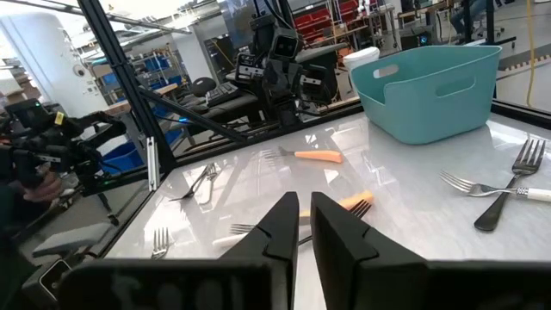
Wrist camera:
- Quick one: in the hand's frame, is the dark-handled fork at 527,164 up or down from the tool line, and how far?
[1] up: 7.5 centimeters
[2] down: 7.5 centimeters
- 2
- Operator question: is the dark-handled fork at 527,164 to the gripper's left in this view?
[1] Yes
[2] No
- 2
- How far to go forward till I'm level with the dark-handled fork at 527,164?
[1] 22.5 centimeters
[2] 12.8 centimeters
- 1
